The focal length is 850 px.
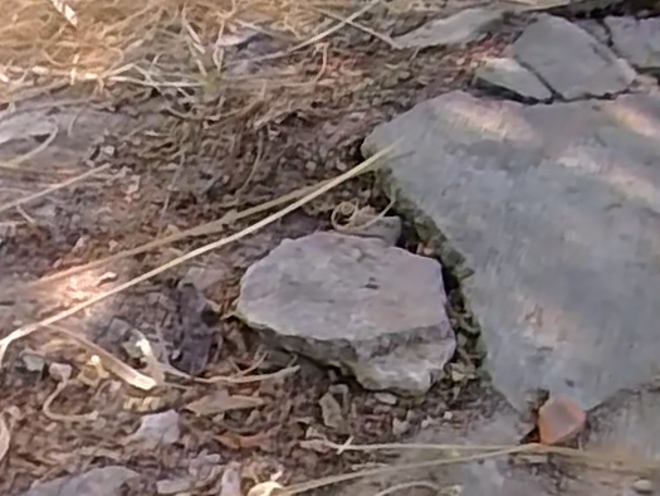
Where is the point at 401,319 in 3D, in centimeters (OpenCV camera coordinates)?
(6.7, 6.6, 78.5)

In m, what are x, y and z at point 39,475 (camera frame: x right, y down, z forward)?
(-0.233, 0.182, 0.688)

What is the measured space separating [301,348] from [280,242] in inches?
7.18

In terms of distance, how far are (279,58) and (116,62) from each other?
296 mm

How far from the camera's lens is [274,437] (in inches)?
28.01

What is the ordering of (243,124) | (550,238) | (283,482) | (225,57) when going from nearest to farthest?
1. (283,482)
2. (550,238)
3. (243,124)
4. (225,57)

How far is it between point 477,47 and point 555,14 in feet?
0.562

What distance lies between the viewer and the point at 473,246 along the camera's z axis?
34.60 inches

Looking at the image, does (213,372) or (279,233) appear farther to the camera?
(279,233)

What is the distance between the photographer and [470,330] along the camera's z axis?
0.795 meters

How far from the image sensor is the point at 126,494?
0.658m

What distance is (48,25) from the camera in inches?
62.18

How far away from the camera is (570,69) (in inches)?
46.53

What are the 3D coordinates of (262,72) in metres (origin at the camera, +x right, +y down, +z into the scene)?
(-0.101, -0.261, 1.267)

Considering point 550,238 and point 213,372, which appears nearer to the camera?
point 213,372

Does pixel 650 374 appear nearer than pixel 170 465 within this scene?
No

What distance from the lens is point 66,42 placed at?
4.898 ft

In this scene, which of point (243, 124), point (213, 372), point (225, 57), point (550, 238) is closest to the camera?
point (213, 372)

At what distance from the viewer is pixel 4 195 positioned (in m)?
1.080

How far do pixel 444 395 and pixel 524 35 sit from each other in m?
0.695

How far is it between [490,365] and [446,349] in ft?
0.139

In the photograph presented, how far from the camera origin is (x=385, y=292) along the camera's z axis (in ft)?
2.705

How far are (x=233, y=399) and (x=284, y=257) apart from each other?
0.182 meters
